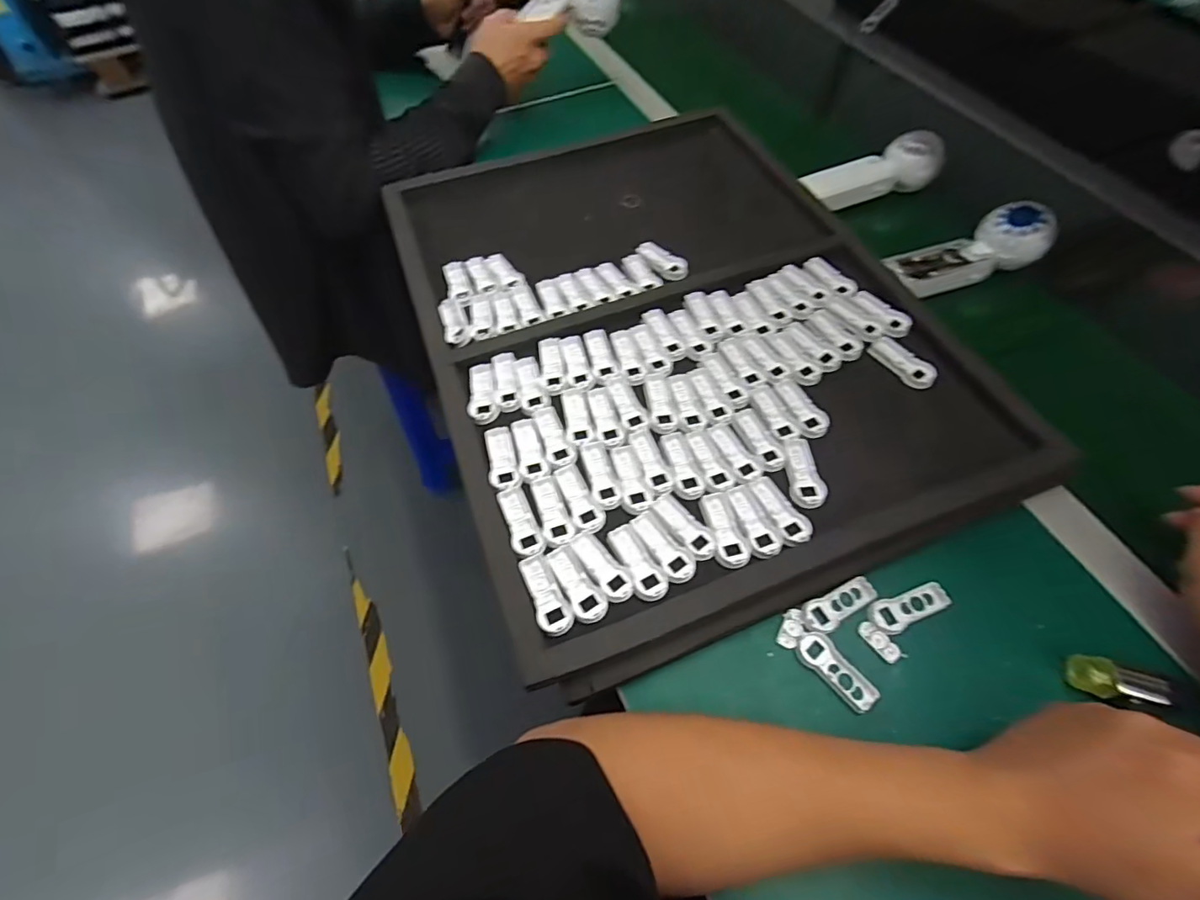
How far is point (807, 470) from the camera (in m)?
0.400
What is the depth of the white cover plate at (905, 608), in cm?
37.8
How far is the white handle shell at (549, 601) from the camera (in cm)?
35.9
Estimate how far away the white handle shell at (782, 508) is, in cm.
38.8
